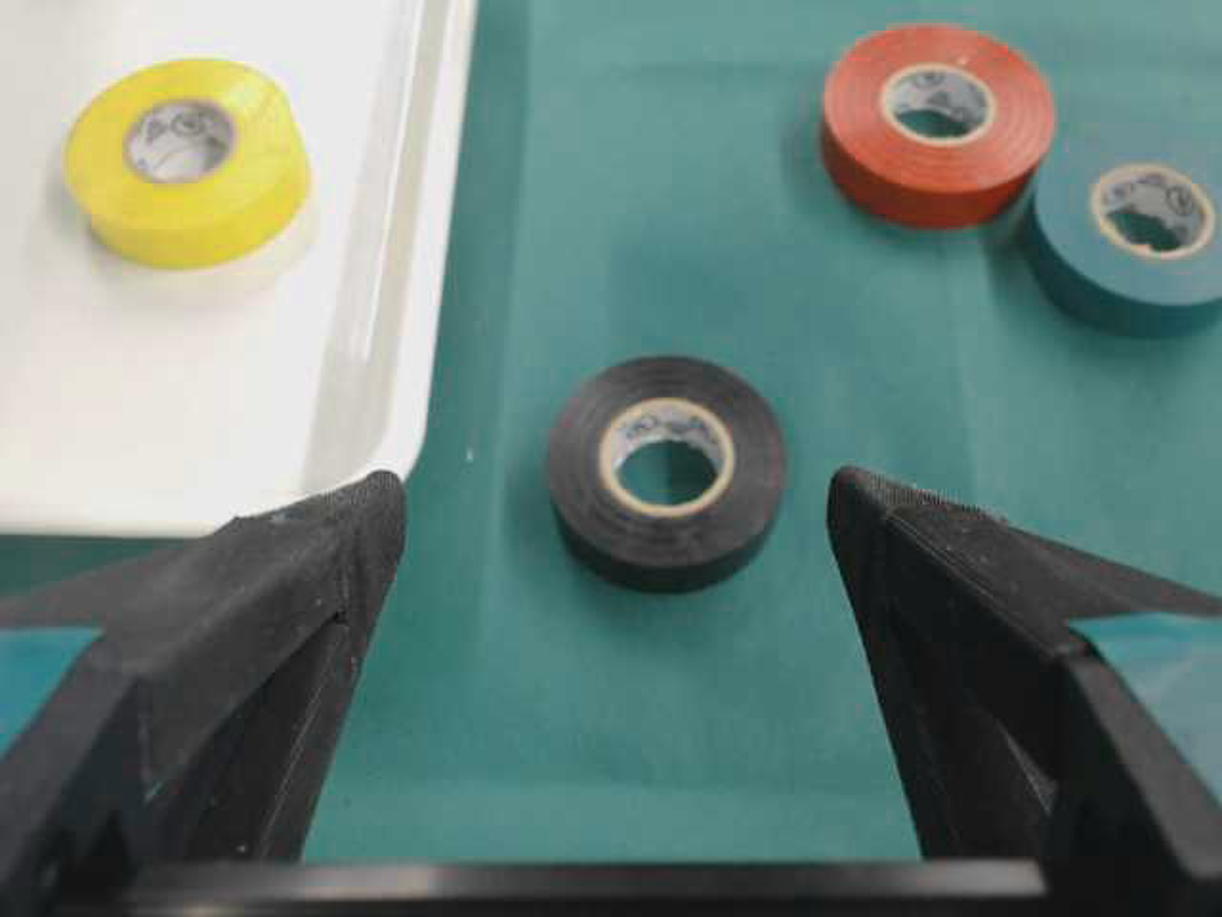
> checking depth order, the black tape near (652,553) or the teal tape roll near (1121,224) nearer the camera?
the black tape
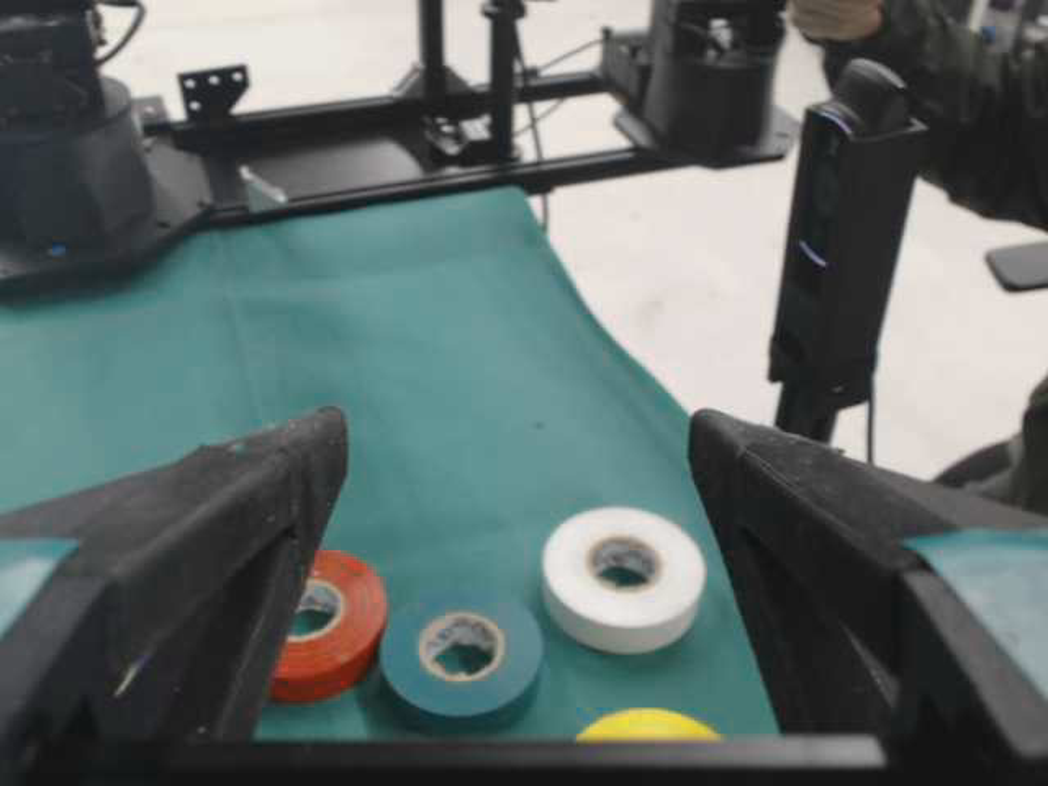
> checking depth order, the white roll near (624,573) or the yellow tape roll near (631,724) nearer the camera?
the yellow tape roll
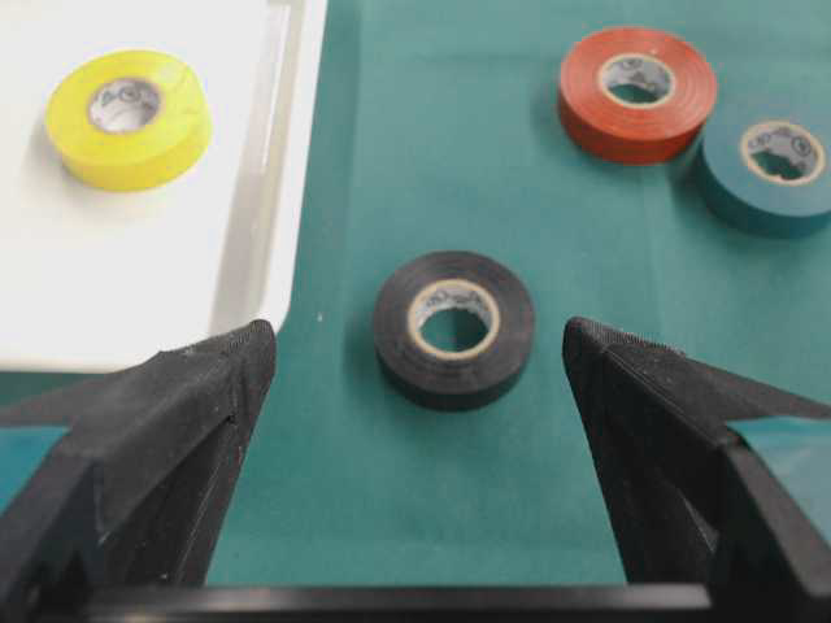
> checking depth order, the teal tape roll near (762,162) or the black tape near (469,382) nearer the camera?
the black tape
